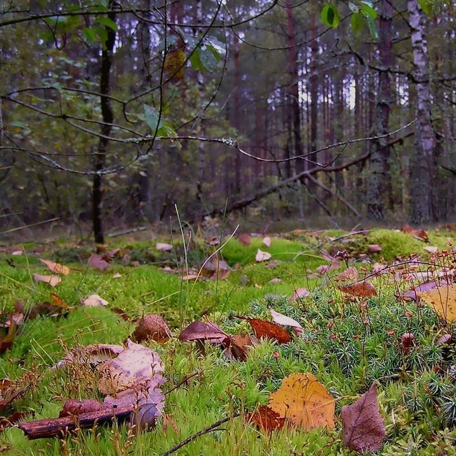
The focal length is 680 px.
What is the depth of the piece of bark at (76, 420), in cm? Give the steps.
Opposite edges: (22, 431), (131, 414)
Actual span ~ 8.2 cm
Span in pixels = sqrt((131 - 22)**2 + (431 - 414)**2) = 110 px
Distance = focal length * actual span / span in pixels = 680 * 8.2 / 110 = 50.7 cm
